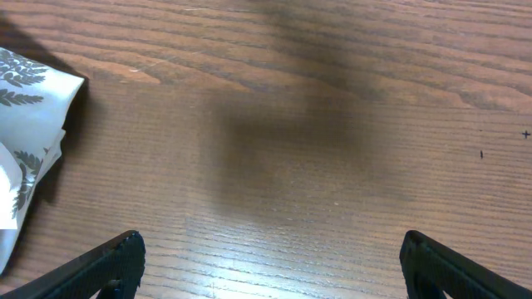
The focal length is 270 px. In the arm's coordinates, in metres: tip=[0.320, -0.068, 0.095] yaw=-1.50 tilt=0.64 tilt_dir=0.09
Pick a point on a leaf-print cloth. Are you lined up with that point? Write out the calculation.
Leaf-print cloth: at (39, 88)
Going straight down, the gripper lands at: (268, 222)
Gap right in the picture ≈ -0.165 m
Gap up in the picture ≈ 0.094 m
Picture right, in the arm's axes = (cos(yaw), sin(yaw)) = (cos(-1.50), sin(-1.50)) = (0.071, -0.997)
Picture up, in the arm's axes = (-sin(yaw), cos(yaw)) = (0.997, 0.071)
Move = gap right × picture right + gap up × picture up = -0.165 × (0.071, -0.997) + 0.094 × (0.997, 0.071) = (0.082, 0.171) m
Target = tip + move = (0.320, -0.068) + (0.082, 0.171) = (0.402, 0.103) m
Length of the move = √(0.082² + 0.171²) = 0.190 m
Lined up (within 0.02 m)? 0.190 ≥ 0.02, so no
